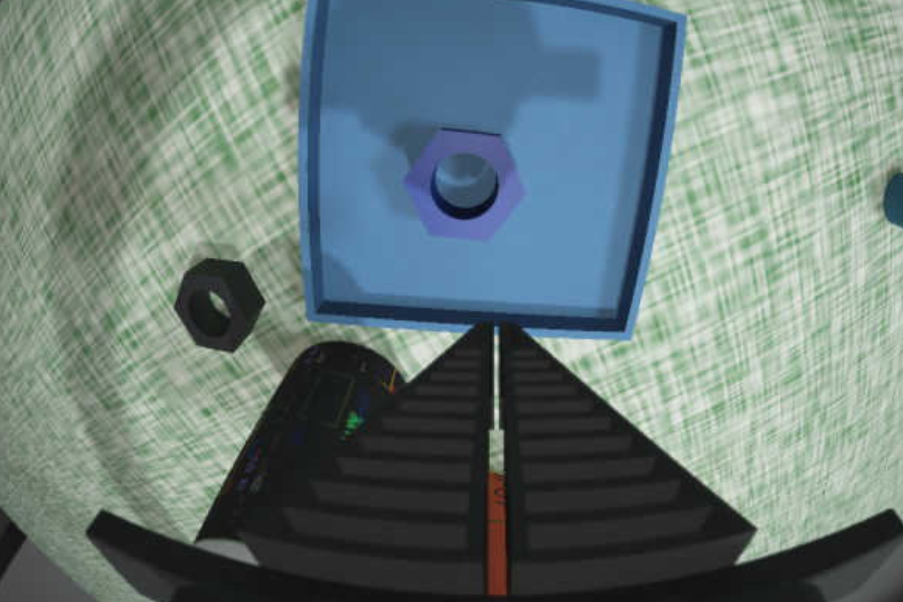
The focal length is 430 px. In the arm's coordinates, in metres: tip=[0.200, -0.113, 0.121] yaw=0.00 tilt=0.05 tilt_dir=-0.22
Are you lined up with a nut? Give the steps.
Nut: pixel (463, 217)
Spot straight below the gripper: (488, 246)
Gap right in the picture ~ -0.010 m
Gap up in the picture ~ 0.017 m
Picture right, in the arm's axes = (cos(yaw), sin(yaw)) = (cos(0.00), sin(0.00)) = (1.000, 0.000)
Picture up, in the arm's axes = (-sin(yaw), cos(yaw)) = (0.000, 1.000)
Move = gap right * picture right + gap up * picture up = -0.010 * (1.000, 0.000) + 0.017 * (0.000, 1.000) = (-0.010, 0.017) m
Target = tip + move = (0.200, -0.113) + (-0.010, 0.017) = (0.190, -0.096) m
Distance to move = sqrt((-0.010)**2 + 0.017**2) = 0.01972 m
Lined up (within 0.02 m)? 0.01972 < 0.02, so yes
